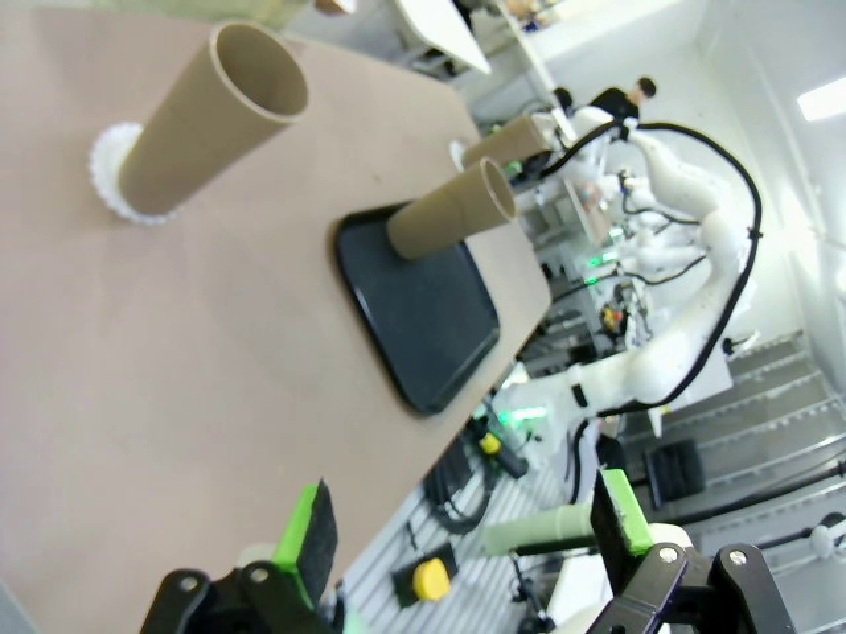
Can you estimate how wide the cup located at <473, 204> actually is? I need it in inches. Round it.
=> 3 in.
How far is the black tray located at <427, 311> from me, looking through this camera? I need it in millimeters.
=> 658 mm.
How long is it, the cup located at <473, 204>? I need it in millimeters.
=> 170 mm.
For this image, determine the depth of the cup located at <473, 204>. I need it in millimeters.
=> 553 mm.
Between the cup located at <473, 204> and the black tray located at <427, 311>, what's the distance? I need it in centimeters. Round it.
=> 17 cm.
